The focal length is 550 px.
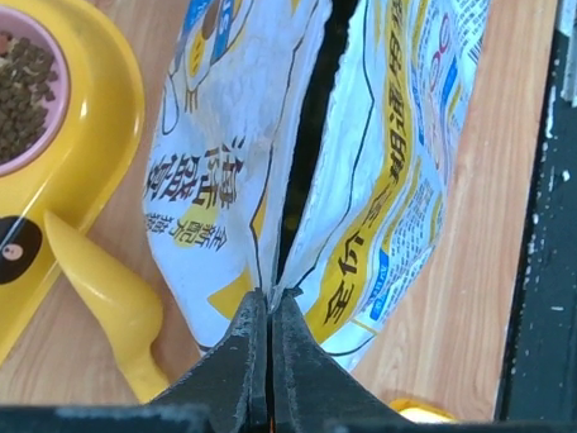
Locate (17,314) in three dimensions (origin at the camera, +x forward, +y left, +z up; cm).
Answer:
(40.4, 20.5, -7.4)

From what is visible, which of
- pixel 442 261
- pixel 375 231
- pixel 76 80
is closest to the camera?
pixel 375 231

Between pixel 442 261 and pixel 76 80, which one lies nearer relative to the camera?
pixel 76 80

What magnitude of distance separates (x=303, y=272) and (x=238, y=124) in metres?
0.051

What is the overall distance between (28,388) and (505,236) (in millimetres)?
386

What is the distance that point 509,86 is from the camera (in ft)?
1.469

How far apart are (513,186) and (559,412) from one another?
0.580 feet

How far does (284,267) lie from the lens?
5.60 inches

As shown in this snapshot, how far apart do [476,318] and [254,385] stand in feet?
1.215

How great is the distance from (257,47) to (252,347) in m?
0.100

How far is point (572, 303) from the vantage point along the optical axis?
0.425 m

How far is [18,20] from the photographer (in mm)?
397

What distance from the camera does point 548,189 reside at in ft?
1.434

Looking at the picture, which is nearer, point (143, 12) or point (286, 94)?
point (286, 94)

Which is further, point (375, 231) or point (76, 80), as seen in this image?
point (76, 80)

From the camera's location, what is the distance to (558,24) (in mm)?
457

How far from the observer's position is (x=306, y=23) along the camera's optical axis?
15.9 centimetres

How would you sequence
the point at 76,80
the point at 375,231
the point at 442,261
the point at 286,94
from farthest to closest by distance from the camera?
the point at 442,261
the point at 76,80
the point at 375,231
the point at 286,94

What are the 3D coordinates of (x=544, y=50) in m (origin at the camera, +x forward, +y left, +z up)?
(0.453, -0.208, 0.135)

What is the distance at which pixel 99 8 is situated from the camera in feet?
1.455

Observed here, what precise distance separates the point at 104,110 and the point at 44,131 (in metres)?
0.047

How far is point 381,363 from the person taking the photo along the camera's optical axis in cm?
41.4

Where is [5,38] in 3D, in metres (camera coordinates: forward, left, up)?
(0.409, 0.212, 0.133)
